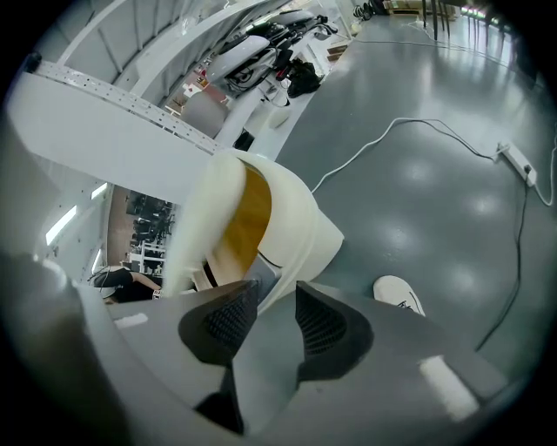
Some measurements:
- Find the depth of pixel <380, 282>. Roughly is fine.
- 30 centimeters.
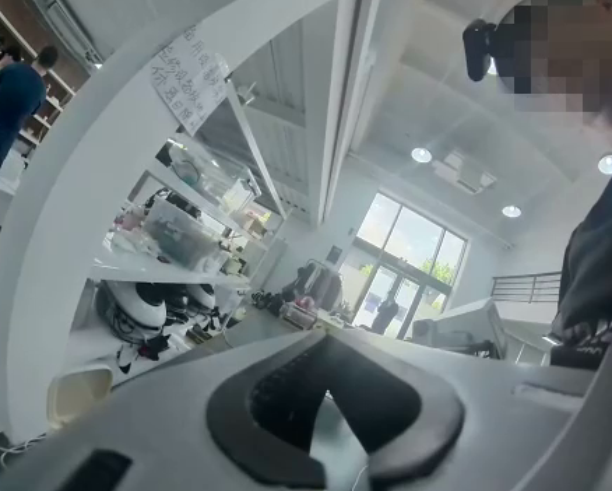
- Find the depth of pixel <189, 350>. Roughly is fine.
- 156 centimeters.
